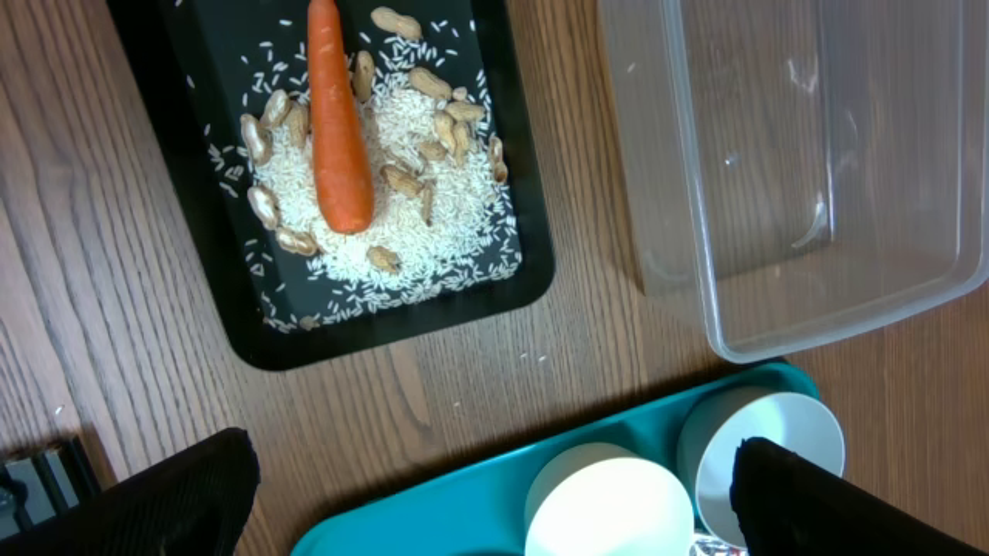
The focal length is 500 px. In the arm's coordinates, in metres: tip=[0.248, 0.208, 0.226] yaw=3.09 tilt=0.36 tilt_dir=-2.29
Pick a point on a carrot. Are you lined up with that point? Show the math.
Carrot: pixel (342, 169)
Where the gripper would land: (412, 268)
Error right in the image ≈ -0.038 m
Error up in the image ≈ 0.059 m
Image right, in the arm's axes = (cos(yaw), sin(yaw)) = (cos(3.09), sin(3.09)) = (-0.999, 0.052)
Image up, in the arm's axes = (-sin(yaw), cos(yaw)) = (-0.052, -0.999)
Move = error right × image right + error up × image up = -0.038 × (-0.999, 0.052) + 0.059 × (-0.052, -0.999) = (0.035, -0.061) m
New position = tip + move = (0.248, 0.208) + (0.035, -0.061) = (0.283, 0.147) m
Distance to move = √(0.035² + (-0.061)²) = 0.070 m
Lined up (within 0.02 m)? 0.070 ≥ 0.02, so no
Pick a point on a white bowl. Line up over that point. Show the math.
White bowl: pixel (609, 507)
Where the gripper would land: (412, 268)
Error right in the image ≈ 0.129 m
Error up in the image ≈ -0.164 m
Image right, in the arm's axes = (cos(yaw), sin(yaw)) = (cos(3.09), sin(3.09)) = (-0.999, 0.052)
Image up, in the arm's axes = (-sin(yaw), cos(yaw)) = (-0.052, -0.999)
Move = error right × image right + error up × image up = 0.129 × (-0.999, 0.052) + (-0.164) × (-0.052, -0.999) = (-0.120, 0.171) m
New position = tip + move = (0.248, 0.208) + (-0.120, 0.171) = (0.128, 0.379) m
Distance to move = √((-0.120)² + 0.171²) = 0.209 m
Lined up already (within 0.02 m)? 0.209 ≥ 0.02, so no
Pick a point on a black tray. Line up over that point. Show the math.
Black tray: pixel (166, 37)
Where the gripper would land: (412, 268)
Error right in the image ≈ -0.128 m
Error up in the image ≈ 0.128 m
Image right, in the arm's axes = (cos(yaw), sin(yaw)) = (cos(3.09), sin(3.09)) = (-0.999, 0.052)
Image up, in the arm's axes = (-sin(yaw), cos(yaw)) = (-0.052, -0.999)
Move = error right × image right + error up × image up = -0.128 × (-0.999, 0.052) + 0.128 × (-0.052, -0.999) = (0.121, -0.135) m
New position = tip + move = (0.248, 0.208) + (0.121, -0.135) = (0.369, 0.073) m
Distance to move = √(0.121² + (-0.135)²) = 0.181 m
Lined up already (within 0.02 m)? 0.181 ≥ 0.02, so no
